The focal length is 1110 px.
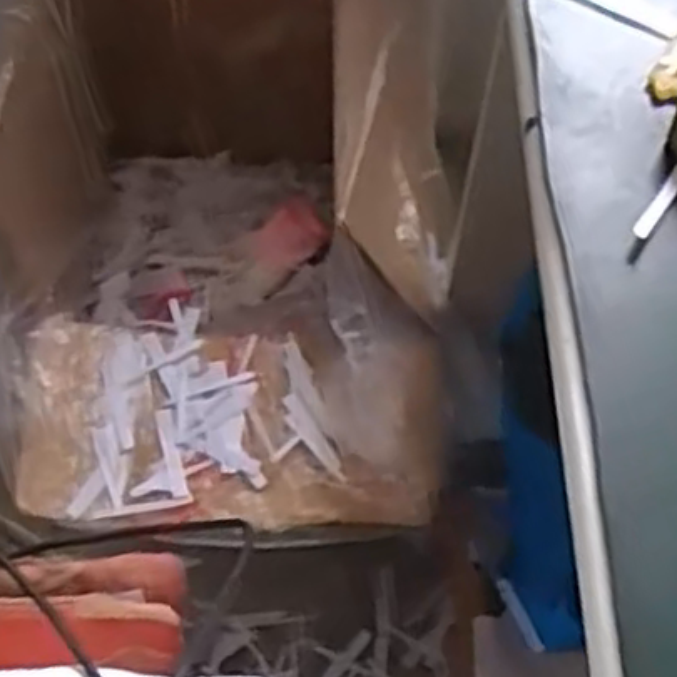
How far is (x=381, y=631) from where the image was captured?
3.508 ft

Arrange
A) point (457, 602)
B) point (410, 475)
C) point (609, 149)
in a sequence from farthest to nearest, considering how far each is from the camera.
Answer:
1. point (457, 602)
2. point (410, 475)
3. point (609, 149)

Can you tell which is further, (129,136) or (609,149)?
(129,136)

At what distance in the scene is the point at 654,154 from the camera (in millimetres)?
451

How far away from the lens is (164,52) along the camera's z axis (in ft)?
3.562

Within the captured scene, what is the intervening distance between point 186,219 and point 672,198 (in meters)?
0.827

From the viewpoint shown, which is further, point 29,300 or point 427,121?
point 427,121

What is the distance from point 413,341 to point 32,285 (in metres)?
0.311

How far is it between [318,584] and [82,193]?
44.2cm

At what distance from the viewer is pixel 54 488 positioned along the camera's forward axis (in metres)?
0.864

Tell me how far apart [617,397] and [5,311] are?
22.49 inches

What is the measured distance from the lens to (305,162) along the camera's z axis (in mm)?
1278

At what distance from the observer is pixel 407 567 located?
43.87 inches

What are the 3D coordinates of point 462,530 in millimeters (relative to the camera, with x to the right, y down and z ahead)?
(127, 197, 1124)

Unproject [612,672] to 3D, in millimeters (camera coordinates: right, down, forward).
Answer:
(89, 109, 353)

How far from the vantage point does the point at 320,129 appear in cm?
121.0

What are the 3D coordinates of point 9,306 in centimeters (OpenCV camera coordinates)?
(-25.0, -2.4, 85.2)

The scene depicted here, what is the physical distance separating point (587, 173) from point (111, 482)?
54.5 cm

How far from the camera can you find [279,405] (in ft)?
2.991

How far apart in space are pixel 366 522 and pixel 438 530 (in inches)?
10.94

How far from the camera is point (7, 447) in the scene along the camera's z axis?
2.856 ft

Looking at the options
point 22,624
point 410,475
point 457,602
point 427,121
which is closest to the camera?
point 22,624

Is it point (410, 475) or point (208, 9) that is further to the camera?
point (208, 9)
